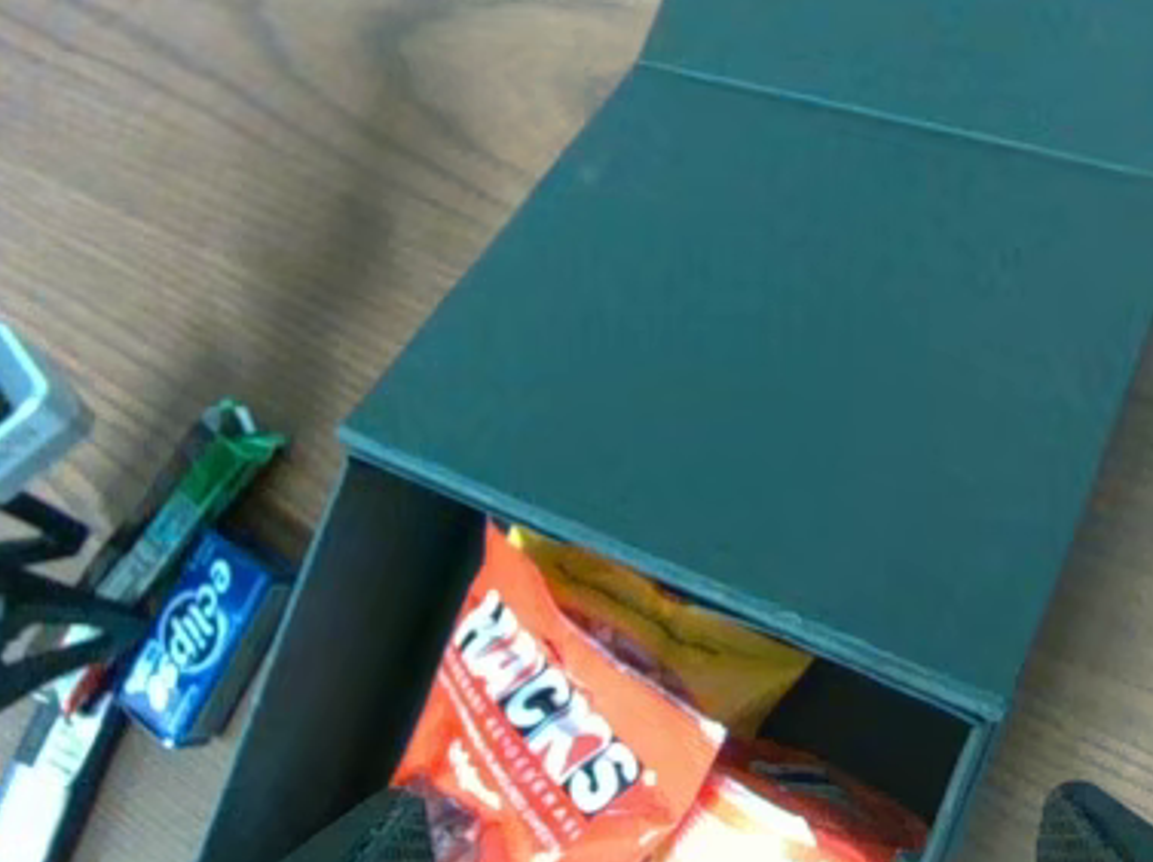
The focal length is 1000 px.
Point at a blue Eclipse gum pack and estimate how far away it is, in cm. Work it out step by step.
Pixel: (197, 658)
Edge pixels: (155, 734), (253, 555)
Size in the image = √((253 − 155)² + (734 − 555)²) = 204 px
Real size ≈ 7.7 cm
Distance = focal length × real size ÷ size in the image = 1000 × 7.7 ÷ 204 = 37.7 cm
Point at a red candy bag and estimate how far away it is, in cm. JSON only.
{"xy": [558, 759], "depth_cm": 27.4}
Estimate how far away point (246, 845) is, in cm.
30.5
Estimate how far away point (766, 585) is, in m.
0.247
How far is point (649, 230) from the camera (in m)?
0.318
